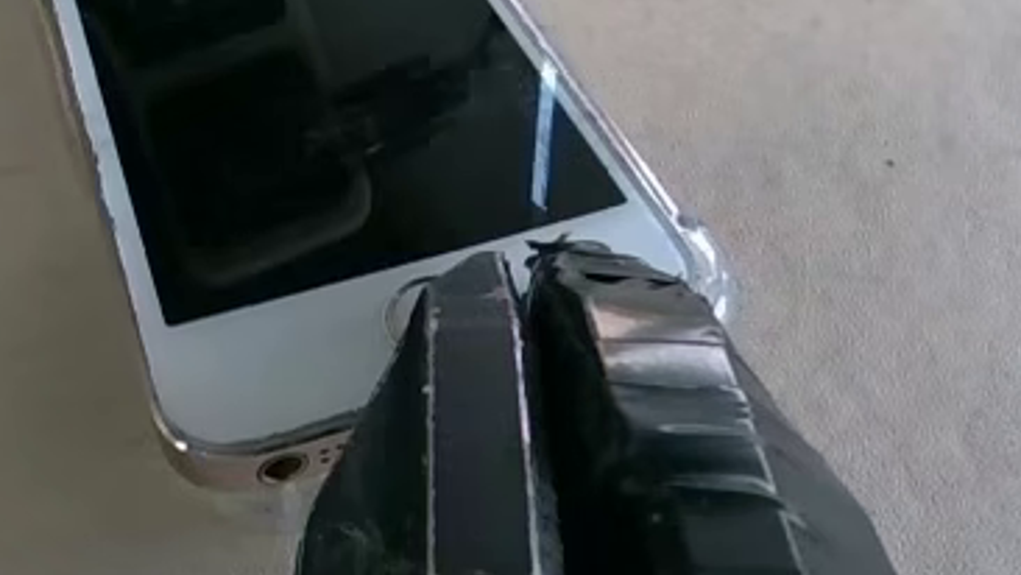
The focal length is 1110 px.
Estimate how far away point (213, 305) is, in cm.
11.5
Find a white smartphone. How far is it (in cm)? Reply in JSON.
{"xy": [322, 101], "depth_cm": 13.6}
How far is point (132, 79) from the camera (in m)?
0.137
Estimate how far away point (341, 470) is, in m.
0.069
